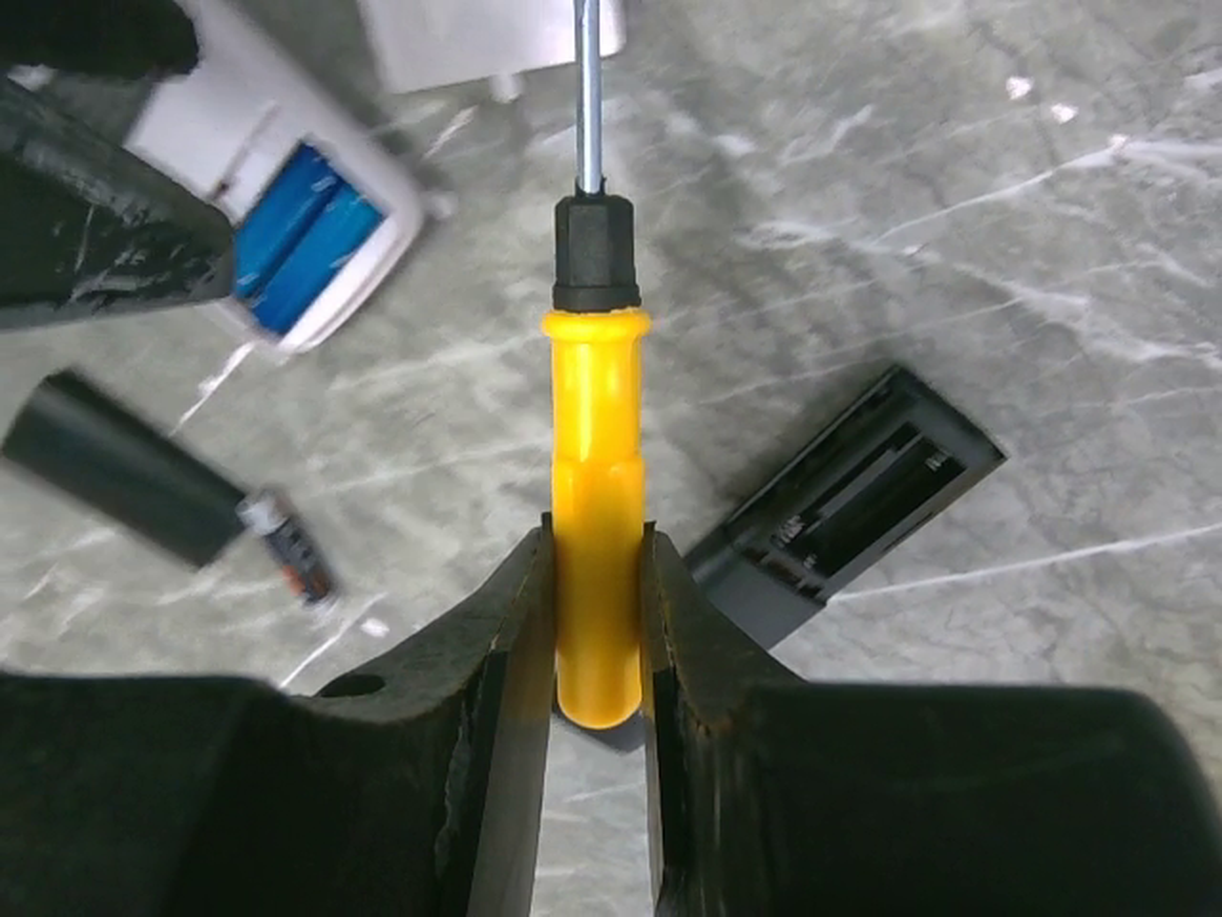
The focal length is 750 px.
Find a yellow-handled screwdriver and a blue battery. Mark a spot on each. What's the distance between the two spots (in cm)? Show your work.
Yellow-handled screwdriver: pixel (596, 323), depth ≈ 12.3 cm
Blue battery: pixel (350, 218), depth ≈ 15.6 cm
Offset across the image ≈ 6.0 cm
Depth offset = 15.6 - 12.3 = 3.3 cm
Distance = √(offset across the image² + depth offset²) = √(6.0² + 3.3²) = 6.8 cm
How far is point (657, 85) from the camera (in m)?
0.15
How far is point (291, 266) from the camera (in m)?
0.16
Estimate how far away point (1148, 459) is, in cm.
18.7
